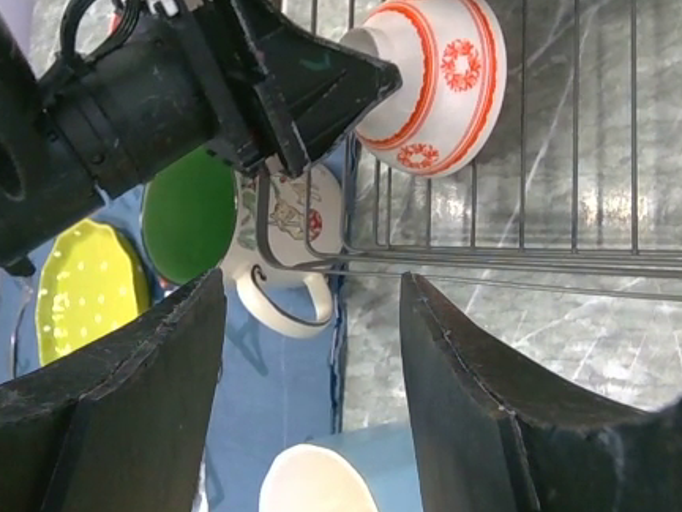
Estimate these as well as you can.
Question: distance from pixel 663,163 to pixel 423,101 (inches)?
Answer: 5.3 in

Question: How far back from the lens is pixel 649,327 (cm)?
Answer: 33.5 cm

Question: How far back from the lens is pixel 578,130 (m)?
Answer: 0.359 m

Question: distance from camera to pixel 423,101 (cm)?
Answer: 32.3 cm

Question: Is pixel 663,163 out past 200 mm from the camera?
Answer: yes

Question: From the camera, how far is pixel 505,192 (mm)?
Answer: 386 mm

